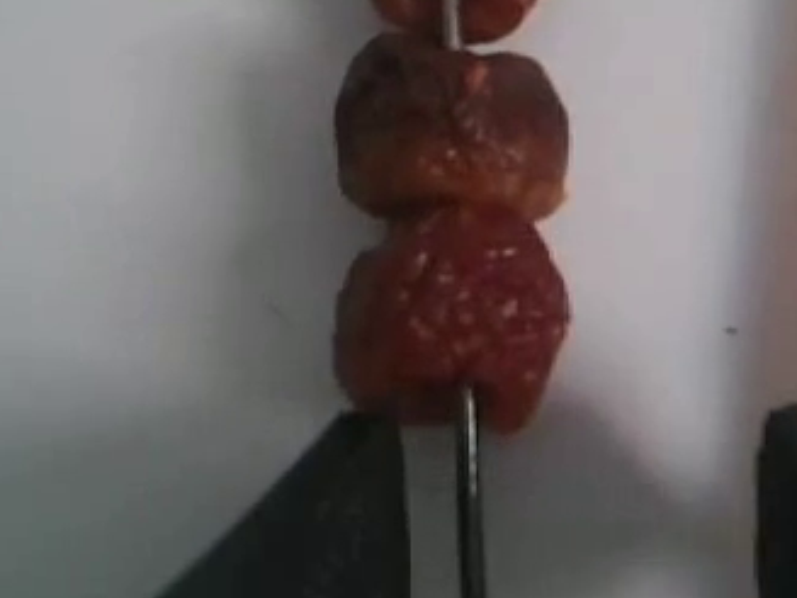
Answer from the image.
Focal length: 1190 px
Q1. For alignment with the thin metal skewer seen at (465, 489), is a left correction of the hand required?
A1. Yes

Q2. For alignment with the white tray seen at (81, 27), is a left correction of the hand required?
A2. Yes

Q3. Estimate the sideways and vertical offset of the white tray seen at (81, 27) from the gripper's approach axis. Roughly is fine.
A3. 0.06 m to the left, 0.04 m up

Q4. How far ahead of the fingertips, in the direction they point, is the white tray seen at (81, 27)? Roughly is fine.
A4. Around 0.04 m

